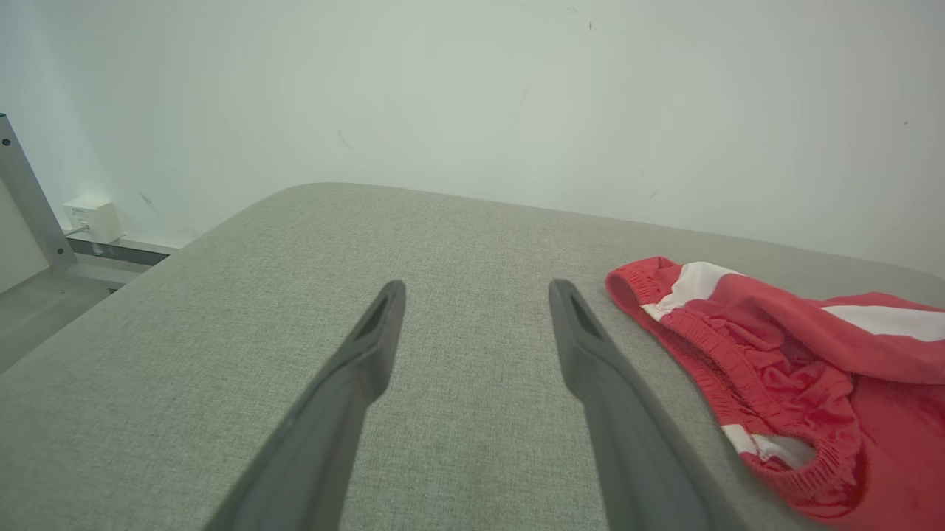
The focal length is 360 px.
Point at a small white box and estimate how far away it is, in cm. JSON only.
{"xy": [90, 217], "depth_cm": 76.0}
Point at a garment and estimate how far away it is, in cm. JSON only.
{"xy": [797, 369], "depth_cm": 23.2}
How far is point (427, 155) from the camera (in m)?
0.660
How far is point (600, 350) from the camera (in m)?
0.080
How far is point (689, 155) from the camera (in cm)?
61.6
